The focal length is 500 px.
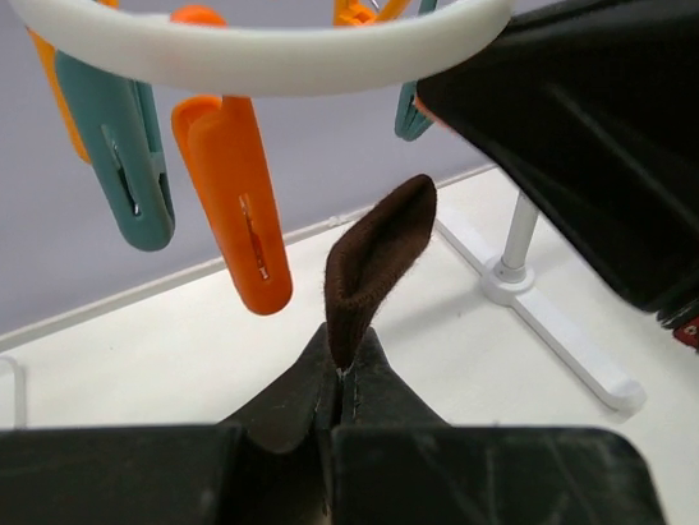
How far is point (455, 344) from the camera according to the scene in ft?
1.732

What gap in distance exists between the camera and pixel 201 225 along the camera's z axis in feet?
1.913

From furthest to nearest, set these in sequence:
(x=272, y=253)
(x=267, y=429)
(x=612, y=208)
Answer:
(x=272, y=253)
(x=612, y=208)
(x=267, y=429)

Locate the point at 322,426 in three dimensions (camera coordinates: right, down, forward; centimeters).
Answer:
(-0.4, 2.5, 7.7)

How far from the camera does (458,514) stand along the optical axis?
30 millimetres

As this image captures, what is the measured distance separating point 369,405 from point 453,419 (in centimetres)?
41.6

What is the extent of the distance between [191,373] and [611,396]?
41.5 cm

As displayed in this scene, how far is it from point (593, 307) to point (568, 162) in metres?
0.516

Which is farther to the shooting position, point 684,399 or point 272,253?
point 684,399

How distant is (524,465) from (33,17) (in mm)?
101

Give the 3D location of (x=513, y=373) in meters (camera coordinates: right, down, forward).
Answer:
(0.168, 0.114, 0.502)

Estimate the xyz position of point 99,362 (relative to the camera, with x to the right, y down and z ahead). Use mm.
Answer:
(-257, 103, 517)

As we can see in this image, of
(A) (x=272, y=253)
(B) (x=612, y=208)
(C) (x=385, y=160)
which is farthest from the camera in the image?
(C) (x=385, y=160)

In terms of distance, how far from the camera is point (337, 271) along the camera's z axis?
0.110m

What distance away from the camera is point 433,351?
1.712 ft

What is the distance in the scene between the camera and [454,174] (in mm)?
729

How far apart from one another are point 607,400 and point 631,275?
43.4 centimetres

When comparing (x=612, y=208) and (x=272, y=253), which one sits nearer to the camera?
(x=612, y=208)

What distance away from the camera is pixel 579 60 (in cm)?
9.3

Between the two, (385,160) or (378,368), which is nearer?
(378,368)

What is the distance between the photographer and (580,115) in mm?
98

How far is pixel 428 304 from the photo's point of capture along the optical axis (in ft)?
1.855

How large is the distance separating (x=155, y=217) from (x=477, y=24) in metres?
0.090
